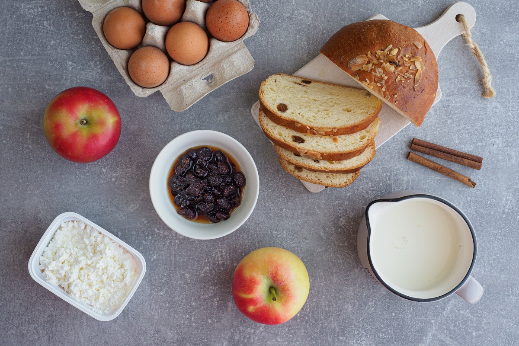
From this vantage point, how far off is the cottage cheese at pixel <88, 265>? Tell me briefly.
39.7 centimeters or so.

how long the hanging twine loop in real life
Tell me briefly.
Maybe 9.6 centimeters.

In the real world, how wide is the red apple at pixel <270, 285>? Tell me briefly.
Best guess: 7.5 centimeters.

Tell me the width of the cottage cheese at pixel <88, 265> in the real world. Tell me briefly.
Looks like 9.2 centimeters.

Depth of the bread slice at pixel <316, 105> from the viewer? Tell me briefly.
Roughly 41.3 centimeters.

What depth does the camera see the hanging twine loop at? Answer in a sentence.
That's 43.4 centimeters.

